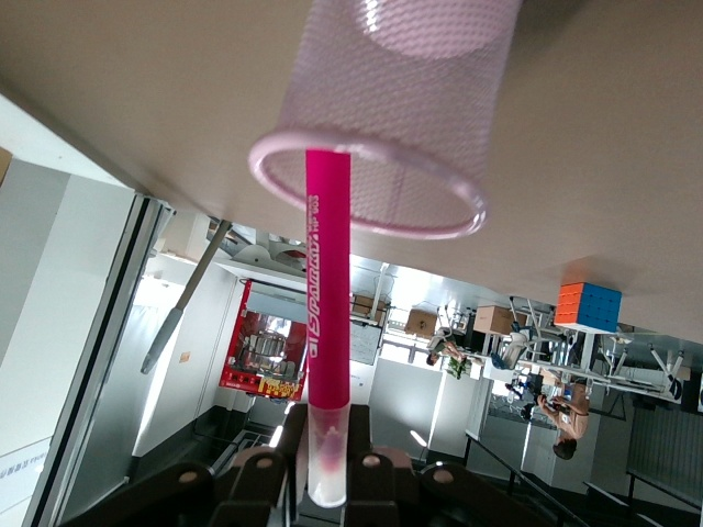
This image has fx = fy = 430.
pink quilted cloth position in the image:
No pink quilted cloth in this image.
distance camera to pixel (x=558, y=277):
59.4 cm.
farther item, pixel (x=191, y=103) vs the pink marker:
Pixel (x=191, y=103).
